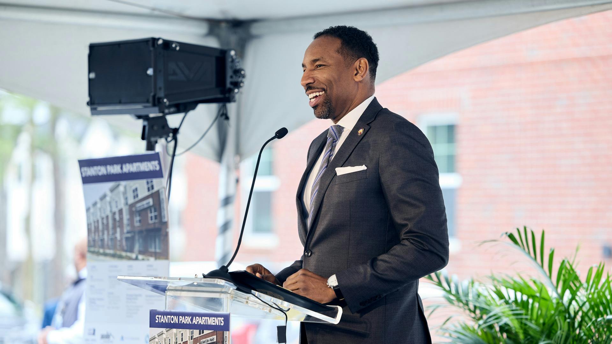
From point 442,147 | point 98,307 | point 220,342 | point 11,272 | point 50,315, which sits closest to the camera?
point 220,342

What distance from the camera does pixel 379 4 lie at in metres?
6.57

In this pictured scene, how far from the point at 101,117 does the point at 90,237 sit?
115 centimetres

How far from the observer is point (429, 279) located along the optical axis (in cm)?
608

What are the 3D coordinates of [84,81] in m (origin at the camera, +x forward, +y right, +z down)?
(6.90, -1.35, -0.55)

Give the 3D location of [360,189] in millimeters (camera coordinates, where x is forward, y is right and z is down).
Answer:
(3154, 152, 48)

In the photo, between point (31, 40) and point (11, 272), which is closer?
point (31, 40)

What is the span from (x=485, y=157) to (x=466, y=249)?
1.05m

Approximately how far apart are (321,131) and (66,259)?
410 inches

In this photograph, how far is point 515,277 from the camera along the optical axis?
36.5ft

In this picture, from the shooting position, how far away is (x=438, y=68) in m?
12.8

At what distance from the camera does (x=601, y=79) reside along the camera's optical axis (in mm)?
11266

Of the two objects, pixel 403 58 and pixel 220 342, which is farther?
pixel 403 58

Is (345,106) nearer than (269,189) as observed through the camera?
Yes

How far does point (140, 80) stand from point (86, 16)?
5.05 ft

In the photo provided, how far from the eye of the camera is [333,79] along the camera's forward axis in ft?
11.5

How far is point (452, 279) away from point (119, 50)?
7.75 feet

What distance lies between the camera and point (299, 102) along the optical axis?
7437mm

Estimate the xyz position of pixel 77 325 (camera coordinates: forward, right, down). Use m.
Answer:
(8.02, -1.61, 1.09)

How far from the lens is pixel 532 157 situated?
1168 centimetres

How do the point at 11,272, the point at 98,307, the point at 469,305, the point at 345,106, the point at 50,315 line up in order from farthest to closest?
the point at 11,272
the point at 50,315
the point at 469,305
the point at 98,307
the point at 345,106

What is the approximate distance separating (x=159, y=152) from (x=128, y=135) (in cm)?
1800

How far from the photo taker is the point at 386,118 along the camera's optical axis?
10.9 ft
